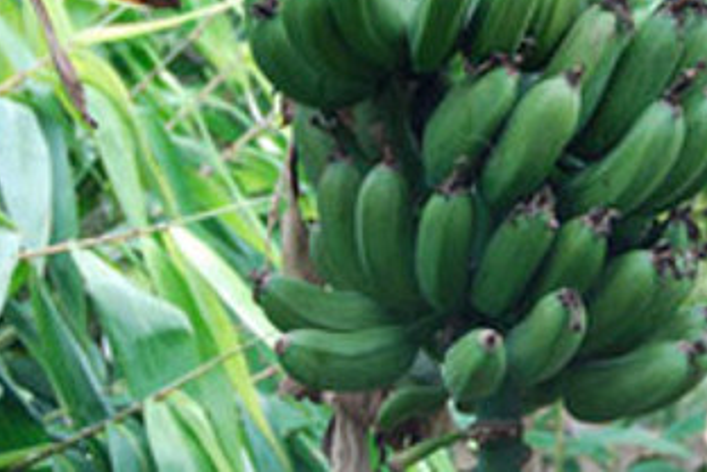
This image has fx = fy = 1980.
Query: Point (243, 241) and the sunlit leaf at (21, 169): which is further from the camera?
(A) point (243, 241)
(B) the sunlit leaf at (21, 169)
Result: (A)
Query: does point (372, 225) sit further than 1m away from the lens
(A) Yes
(B) No
Result: (A)
Query: Compute the depth of point (644, 30) in camera coordinates.
(A) 1.4m
(B) 0.4m
(C) 0.8m
(D) 2.6m
Result: (A)
Query: What is the depth value of point (680, 159)?
(A) 0.9m
(B) 1.4m
Result: (B)
Query: how far point (372, 225) from the sunlit leaf at (21, 169)
(A) 1.2m
(B) 0.6m
Result: (B)
